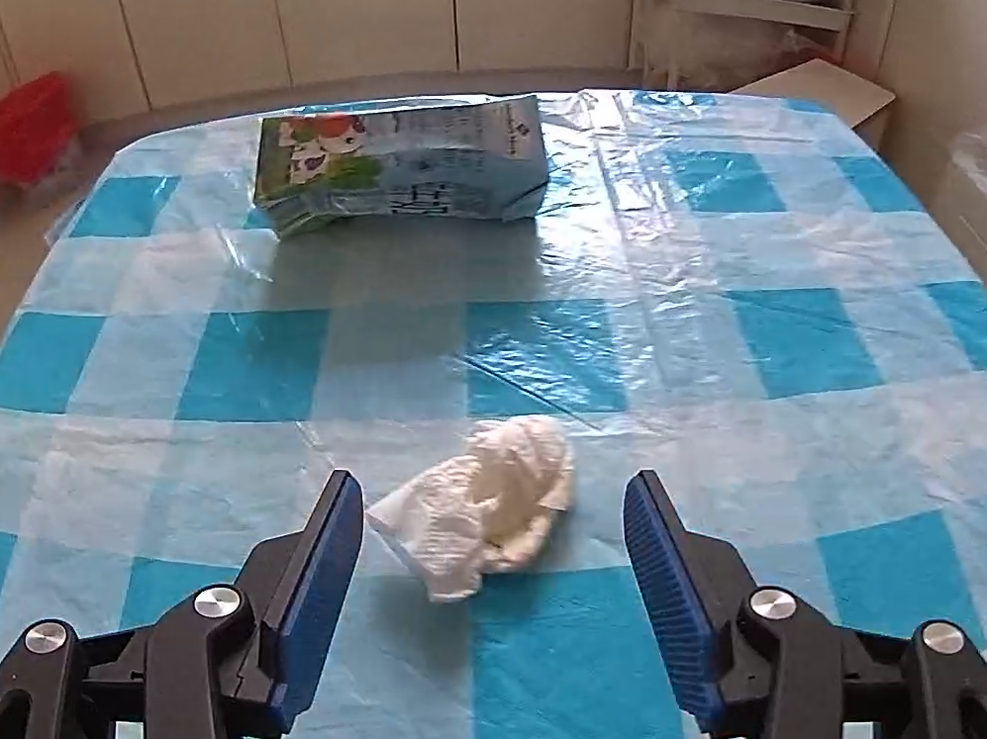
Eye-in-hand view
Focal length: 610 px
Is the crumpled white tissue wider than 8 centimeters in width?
Nope.
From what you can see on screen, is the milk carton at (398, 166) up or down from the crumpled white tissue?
Up.
